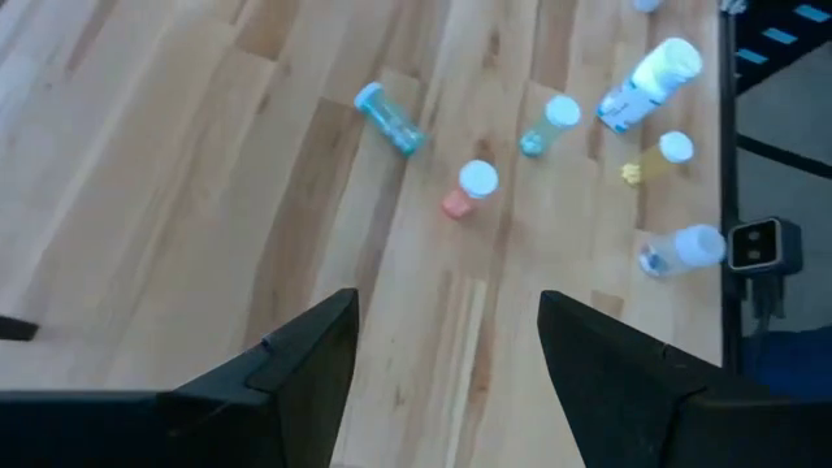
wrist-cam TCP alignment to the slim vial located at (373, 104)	left 49 millimetres, up 40 millimetres
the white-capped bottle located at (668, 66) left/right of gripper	right
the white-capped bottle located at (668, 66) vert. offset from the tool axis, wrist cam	up 71 millimetres
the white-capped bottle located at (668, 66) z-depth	351 millimetres
